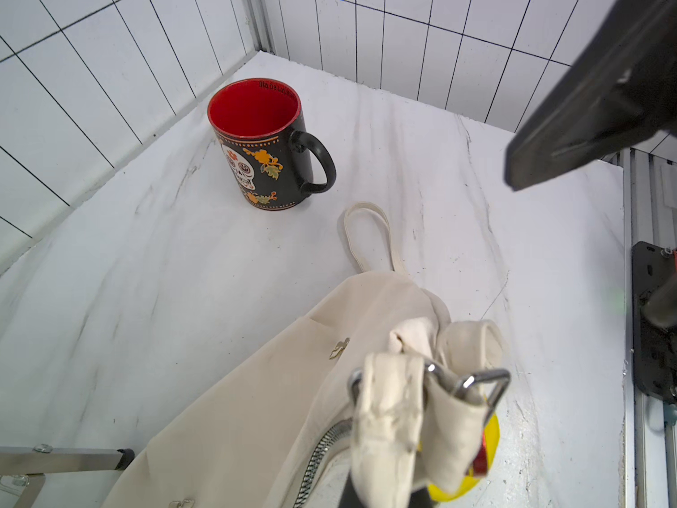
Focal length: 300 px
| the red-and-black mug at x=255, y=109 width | 9 cm |
